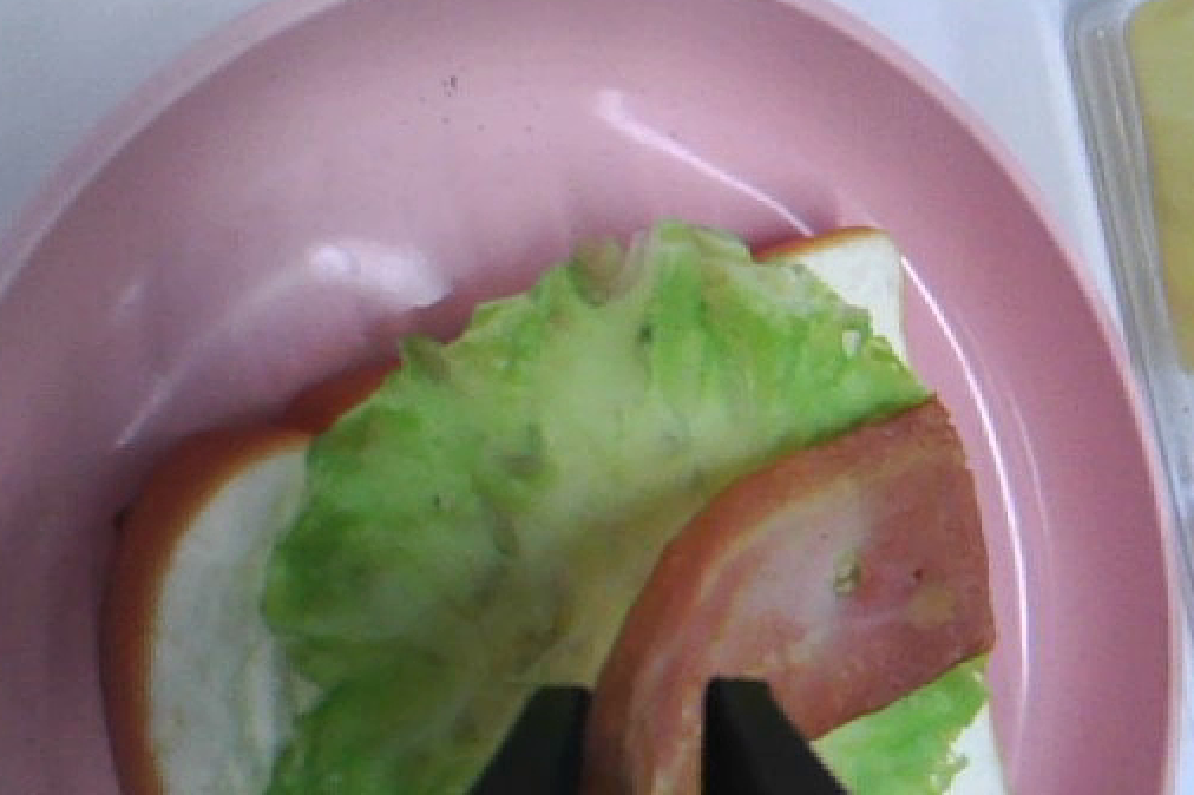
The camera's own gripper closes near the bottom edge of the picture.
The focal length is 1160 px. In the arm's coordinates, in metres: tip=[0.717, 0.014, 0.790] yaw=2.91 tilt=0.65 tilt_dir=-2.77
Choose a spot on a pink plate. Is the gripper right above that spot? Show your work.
Pink plate: pixel (369, 159)
Where the gripper would land: (433, 678)
Error right in the picture ≈ -0.011 m
Error up in the picture ≈ 0.071 m
Picture right, in the arm's axes = (cos(yaw), sin(yaw)) = (cos(2.91), sin(2.91)) = (-0.973, 0.230)
Picture up, in the arm's axes = (-sin(yaw), cos(yaw)) = (-0.230, -0.973)
Move = error right × picture right + error up × picture up = -0.011 × (-0.973, 0.230) + 0.071 × (-0.230, -0.973) = (-0.006, -0.072) m
Goal = tip + move = (0.717, 0.014) + (-0.006, -0.072) = (0.711, -0.058) m
Distance to move = √((-0.006)² + (-0.072)²) = 0.072 m
Lined up (within 0.02 m)? 0.072 ≥ 0.02, so no
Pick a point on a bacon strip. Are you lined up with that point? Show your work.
Bacon strip: pixel (829, 581)
Where the gripper would land: (433, 678)
Error right in the picture ≈ 0.044 m
Error up in the picture ≈ 0.014 m
Picture right, in the arm's axes = (cos(yaw), sin(yaw)) = (cos(2.91), sin(2.91)) = (-0.973, 0.230)
Picture up, in the arm's axes = (-sin(yaw), cos(yaw)) = (-0.230, -0.973)
Move = error right × picture right + error up × picture up = 0.044 × (-0.973, 0.230) + 0.014 × (-0.230, -0.973) = (-0.046, -0.004) m
Goal = tip + move = (0.717, 0.014) + (-0.046, -0.004) = (0.671, 0.010) m
Distance to move = √((-0.046)² + (-0.004)²) = 0.046 m
Lined up (within 0.02 m)? 0.046 ≥ 0.02, so no
